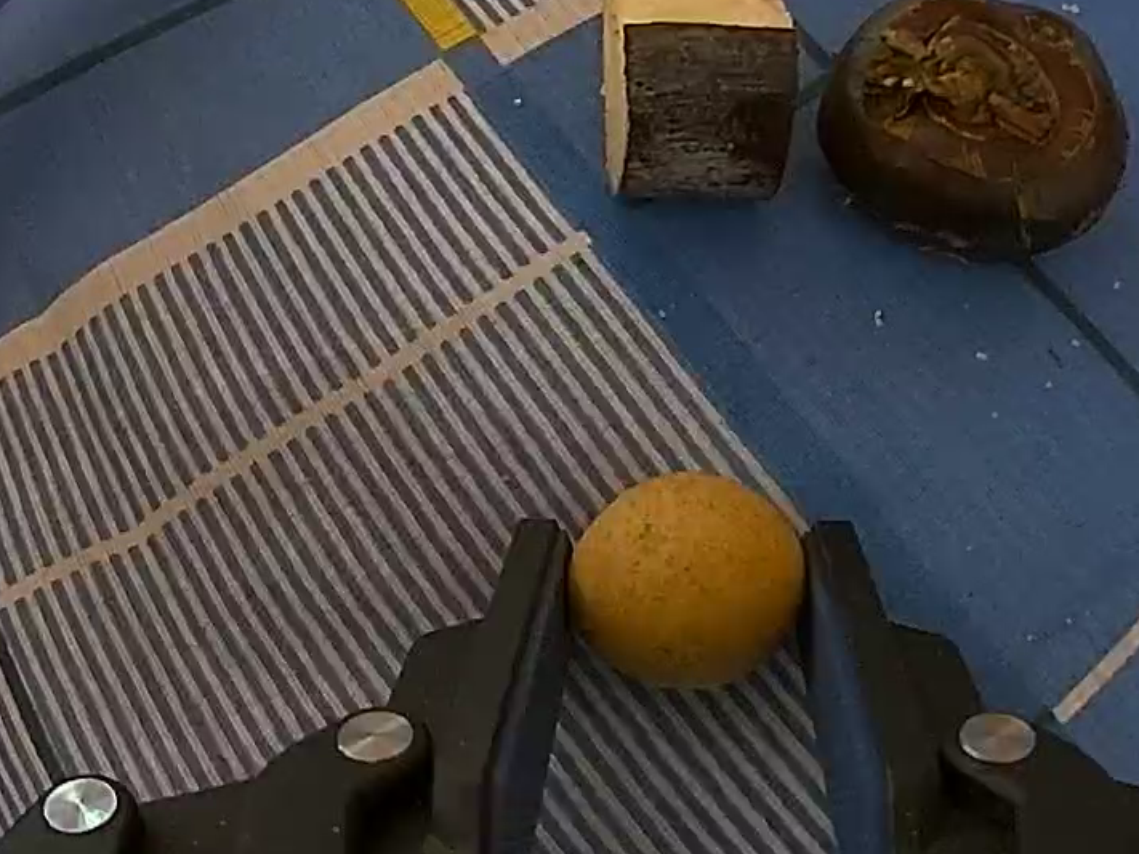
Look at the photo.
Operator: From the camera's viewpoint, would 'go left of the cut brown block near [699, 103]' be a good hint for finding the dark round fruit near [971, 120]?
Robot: No
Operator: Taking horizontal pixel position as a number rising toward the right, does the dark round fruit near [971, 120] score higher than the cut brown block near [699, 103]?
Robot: Yes
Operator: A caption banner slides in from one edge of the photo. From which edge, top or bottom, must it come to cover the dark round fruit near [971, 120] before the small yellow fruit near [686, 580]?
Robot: Top
